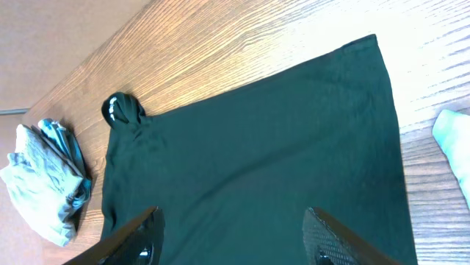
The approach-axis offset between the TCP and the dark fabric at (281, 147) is nine inches.
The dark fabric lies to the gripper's right.
